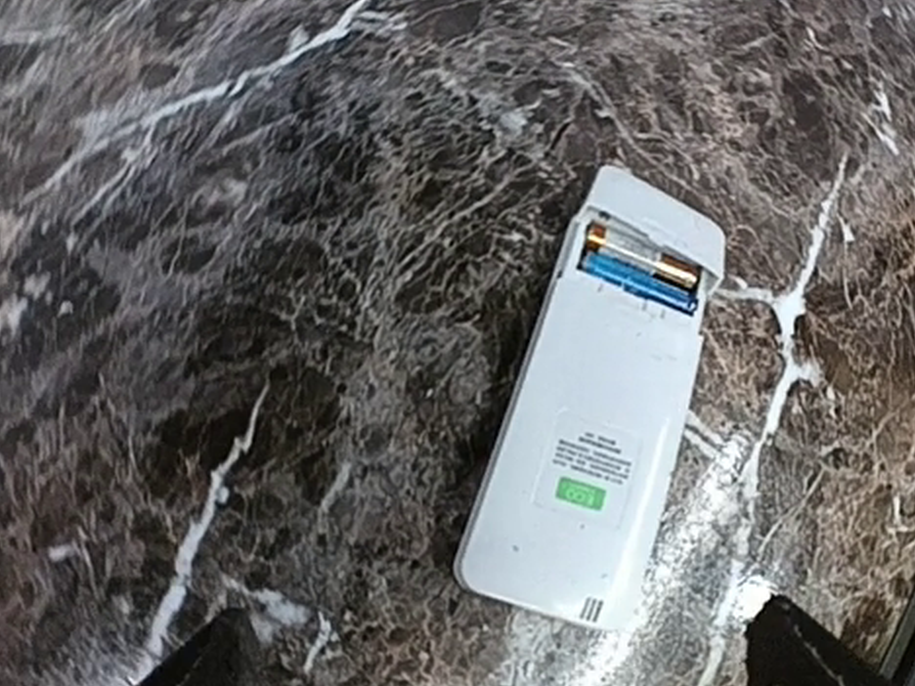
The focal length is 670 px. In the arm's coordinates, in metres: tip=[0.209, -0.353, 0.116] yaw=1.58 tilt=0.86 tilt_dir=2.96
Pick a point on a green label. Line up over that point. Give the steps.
Green label: at (571, 491)
Going straight down, the gripper lands at: (430, 608)
Gap right in the image ≈ 0.038 m
Gap up in the image ≈ 0.036 m
Image right, in the arm's axes = (cos(yaw), sin(yaw)) = (cos(1.58), sin(1.58)) = (-0.009, 1.000)
Image up, in the arm's axes = (-sin(yaw), cos(yaw)) = (-1.000, -0.009)
Move = gap right · image right + gap up · image up = 0.038 · (-0.009, 1.000) + 0.036 · (-1.000, -0.009) = (-0.036, 0.038) m
Target = tip + move = (0.209, -0.353) + (-0.036, 0.038) = (0.173, -0.315) m
Distance to move = √((-0.036)² + 0.038²) = 0.052 m
Lined up already (within 0.02 m)? 0.052 ≥ 0.02, so no
